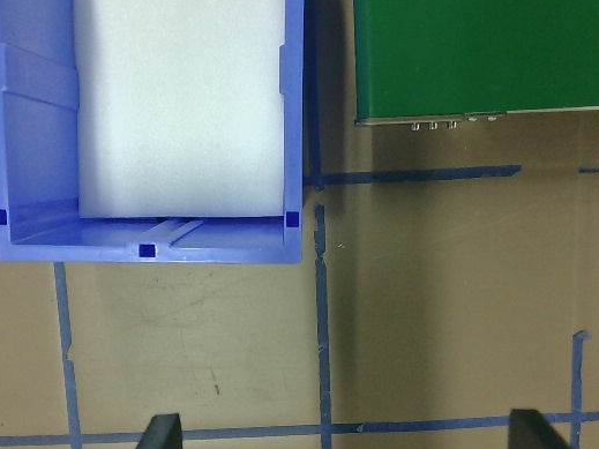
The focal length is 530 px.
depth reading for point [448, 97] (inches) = 16
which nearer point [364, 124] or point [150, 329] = point [364, 124]
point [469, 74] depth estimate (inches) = 16
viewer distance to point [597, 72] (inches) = 16
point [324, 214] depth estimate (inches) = 19
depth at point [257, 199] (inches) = 18
